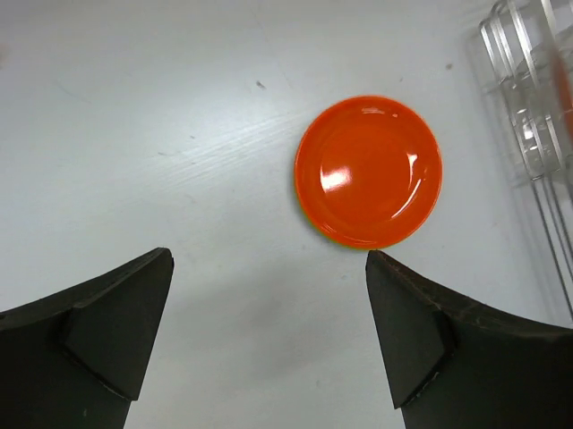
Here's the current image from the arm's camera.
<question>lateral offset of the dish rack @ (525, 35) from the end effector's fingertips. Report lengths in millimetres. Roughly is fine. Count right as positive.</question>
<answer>256</answer>
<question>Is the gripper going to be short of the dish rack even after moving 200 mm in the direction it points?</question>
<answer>Yes</answer>
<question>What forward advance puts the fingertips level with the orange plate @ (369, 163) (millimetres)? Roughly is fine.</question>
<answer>194</answer>
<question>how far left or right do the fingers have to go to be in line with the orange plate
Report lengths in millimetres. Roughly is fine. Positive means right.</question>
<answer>97</answer>
